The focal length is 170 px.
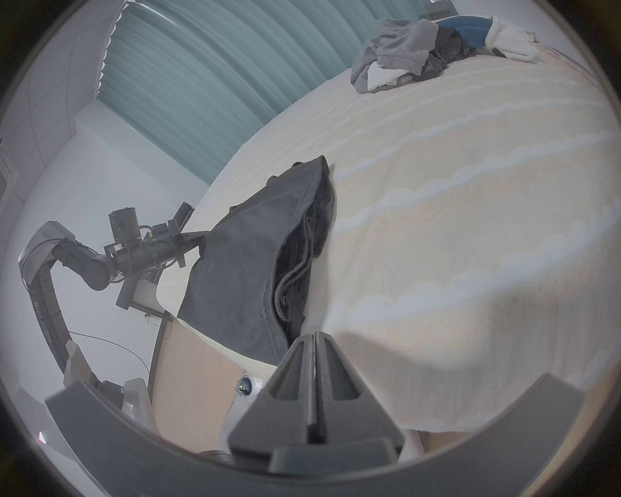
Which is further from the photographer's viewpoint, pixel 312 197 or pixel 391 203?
pixel 312 197

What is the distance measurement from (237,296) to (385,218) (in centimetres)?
15.1

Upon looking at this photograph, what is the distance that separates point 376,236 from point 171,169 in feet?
9.54

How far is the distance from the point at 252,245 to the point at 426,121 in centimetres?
24.0

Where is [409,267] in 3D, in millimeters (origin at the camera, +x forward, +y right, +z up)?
(92, 60, -11)

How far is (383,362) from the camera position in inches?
3.01

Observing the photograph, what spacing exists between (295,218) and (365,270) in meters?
0.07

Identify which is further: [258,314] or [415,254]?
[258,314]

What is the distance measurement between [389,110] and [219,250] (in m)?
0.32

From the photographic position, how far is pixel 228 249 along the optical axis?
0.674 feet

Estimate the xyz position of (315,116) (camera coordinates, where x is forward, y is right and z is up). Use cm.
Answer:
(38.3, 1.5, 35.7)

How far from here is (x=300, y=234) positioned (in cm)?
13.4

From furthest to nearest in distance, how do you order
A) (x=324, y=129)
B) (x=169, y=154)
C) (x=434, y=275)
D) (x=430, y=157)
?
(x=169, y=154) → (x=324, y=129) → (x=430, y=157) → (x=434, y=275)

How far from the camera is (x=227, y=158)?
1.85 m

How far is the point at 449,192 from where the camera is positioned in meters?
0.09

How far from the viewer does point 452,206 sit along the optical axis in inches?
3.48

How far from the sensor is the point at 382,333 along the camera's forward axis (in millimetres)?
84

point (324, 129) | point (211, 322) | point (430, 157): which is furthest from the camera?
point (324, 129)

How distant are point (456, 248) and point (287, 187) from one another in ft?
0.56

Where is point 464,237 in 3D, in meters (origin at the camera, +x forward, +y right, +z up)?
(0.077, 0.091, 0.007)

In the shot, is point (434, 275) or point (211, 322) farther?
point (211, 322)

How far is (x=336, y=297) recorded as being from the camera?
0.371 ft

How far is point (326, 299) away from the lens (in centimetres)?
11.7
